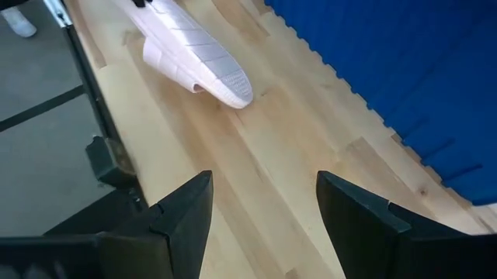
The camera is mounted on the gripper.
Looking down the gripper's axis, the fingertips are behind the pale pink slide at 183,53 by 8 in.
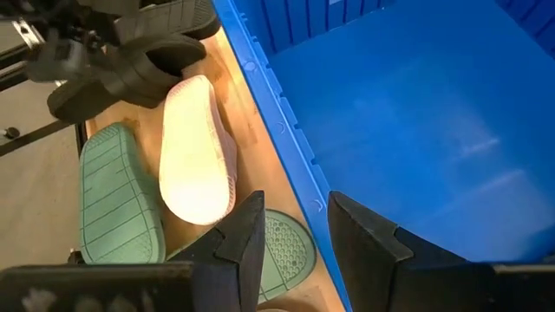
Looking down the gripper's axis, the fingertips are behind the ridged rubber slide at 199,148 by 10 in.
